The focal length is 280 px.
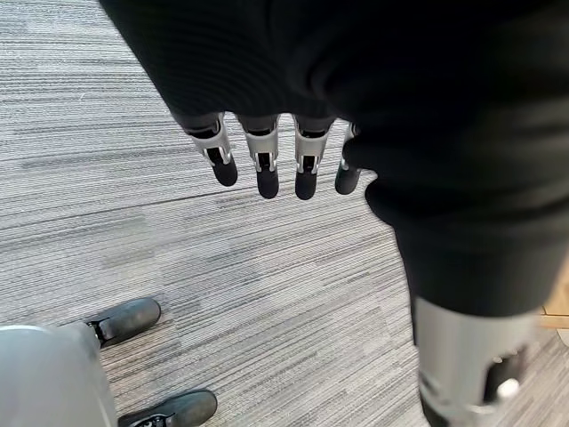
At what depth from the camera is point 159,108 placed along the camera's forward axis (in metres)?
0.601

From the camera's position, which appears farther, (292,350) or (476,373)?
(292,350)

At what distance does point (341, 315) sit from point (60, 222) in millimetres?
611

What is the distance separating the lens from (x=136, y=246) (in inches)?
20.95

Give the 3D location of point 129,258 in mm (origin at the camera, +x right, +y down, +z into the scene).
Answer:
(-303, 54, 525)

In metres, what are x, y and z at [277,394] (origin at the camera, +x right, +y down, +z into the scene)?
(-0.027, 0.351, 0.593)

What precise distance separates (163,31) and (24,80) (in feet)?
2.235

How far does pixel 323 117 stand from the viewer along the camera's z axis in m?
0.092

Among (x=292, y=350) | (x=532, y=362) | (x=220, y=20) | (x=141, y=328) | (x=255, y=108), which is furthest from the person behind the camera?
(x=532, y=362)

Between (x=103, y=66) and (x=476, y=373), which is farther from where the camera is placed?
(x=103, y=66)

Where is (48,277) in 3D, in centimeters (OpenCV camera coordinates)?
(-41.2, 8.2, 47.4)

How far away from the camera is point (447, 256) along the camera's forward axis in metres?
0.060

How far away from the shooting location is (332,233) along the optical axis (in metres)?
0.713

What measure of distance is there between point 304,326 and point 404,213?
624 mm

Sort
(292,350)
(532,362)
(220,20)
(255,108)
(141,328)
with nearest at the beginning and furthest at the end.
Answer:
(220,20), (255,108), (141,328), (292,350), (532,362)

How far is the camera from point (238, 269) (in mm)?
600

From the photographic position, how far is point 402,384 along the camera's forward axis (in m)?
0.738

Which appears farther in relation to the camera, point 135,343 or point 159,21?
point 135,343

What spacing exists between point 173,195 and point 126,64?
0.298m

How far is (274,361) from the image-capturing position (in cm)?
60.1

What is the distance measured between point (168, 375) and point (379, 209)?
57.8 cm

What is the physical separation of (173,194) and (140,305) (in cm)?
22.4

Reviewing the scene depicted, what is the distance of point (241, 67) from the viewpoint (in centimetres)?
7.2
